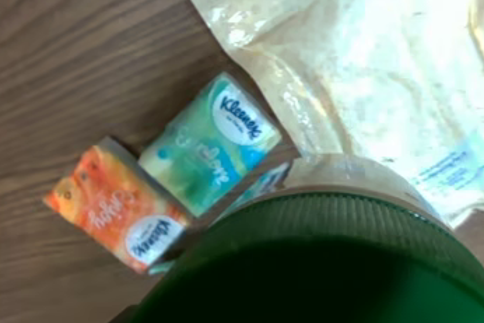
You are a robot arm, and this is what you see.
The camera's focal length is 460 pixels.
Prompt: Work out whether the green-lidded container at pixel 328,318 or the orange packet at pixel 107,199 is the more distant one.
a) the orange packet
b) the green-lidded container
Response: a) the orange packet

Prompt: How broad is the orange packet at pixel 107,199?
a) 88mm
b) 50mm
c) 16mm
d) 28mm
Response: b) 50mm

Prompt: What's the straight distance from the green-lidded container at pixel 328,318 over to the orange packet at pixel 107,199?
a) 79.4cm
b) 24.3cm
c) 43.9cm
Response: b) 24.3cm

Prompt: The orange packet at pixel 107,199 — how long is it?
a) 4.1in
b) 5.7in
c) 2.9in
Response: c) 2.9in

